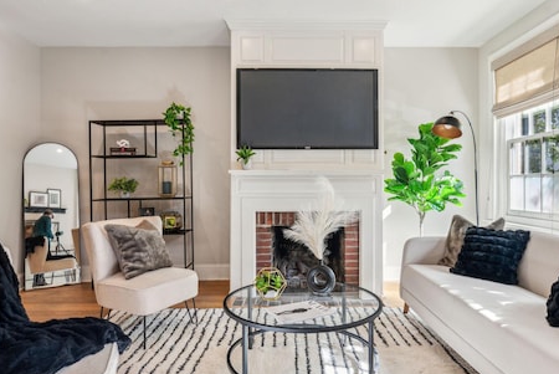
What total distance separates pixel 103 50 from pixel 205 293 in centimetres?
294

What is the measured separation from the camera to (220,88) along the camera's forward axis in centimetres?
432

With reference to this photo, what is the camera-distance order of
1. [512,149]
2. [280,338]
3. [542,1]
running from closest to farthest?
[280,338] < [542,1] < [512,149]

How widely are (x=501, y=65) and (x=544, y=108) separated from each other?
75 cm

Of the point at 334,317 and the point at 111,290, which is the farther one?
the point at 111,290

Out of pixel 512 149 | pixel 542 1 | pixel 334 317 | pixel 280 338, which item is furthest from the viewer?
pixel 512 149

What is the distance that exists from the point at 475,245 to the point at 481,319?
2.98ft

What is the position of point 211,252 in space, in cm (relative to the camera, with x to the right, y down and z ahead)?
(-76, 75, 431)

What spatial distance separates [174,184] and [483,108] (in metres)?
3.52

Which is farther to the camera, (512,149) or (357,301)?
(512,149)

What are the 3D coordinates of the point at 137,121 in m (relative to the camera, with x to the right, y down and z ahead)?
(-1.50, -0.70, 4.09)

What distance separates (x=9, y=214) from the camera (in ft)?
12.9

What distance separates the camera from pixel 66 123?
173 inches

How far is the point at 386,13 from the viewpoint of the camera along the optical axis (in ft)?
11.3

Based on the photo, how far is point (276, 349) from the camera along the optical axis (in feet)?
7.95

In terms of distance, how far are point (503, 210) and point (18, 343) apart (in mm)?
4142

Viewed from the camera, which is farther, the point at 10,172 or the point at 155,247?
the point at 10,172

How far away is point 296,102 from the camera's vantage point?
145 inches

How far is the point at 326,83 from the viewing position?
12.1 ft

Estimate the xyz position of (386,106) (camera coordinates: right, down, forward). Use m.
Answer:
(1.22, -0.91, 4.24)

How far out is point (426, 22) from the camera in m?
3.63

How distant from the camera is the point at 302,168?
12.2 ft

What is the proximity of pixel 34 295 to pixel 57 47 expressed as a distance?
8.85ft
